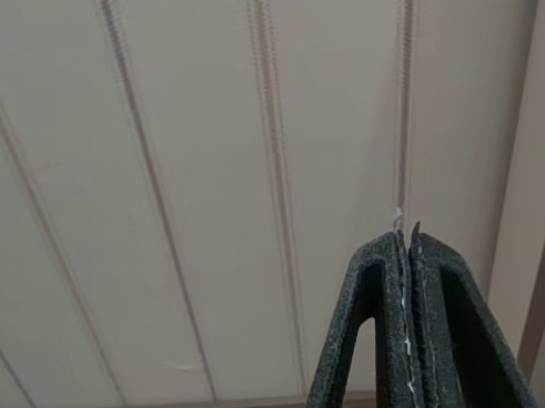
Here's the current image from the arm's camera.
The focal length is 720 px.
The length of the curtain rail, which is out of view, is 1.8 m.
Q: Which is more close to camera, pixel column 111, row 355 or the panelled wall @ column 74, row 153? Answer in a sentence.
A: Of pixel column 111, row 355 and the panelled wall @ column 74, row 153, the one in front from the camera's view is the panelled wall @ column 74, row 153.
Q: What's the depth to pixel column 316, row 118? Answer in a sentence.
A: Seen from the camera, pixel column 316, row 118 lies at a depth of 69.6 centimeters.
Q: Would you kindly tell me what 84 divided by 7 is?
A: 12
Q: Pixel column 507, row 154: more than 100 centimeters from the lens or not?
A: No
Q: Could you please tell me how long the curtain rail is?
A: 1.8 m
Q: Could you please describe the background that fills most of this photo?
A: Pale panels with narrow grooves
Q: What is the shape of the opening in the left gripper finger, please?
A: Roughly triangular
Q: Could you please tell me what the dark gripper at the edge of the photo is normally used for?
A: Grasping and holding objects
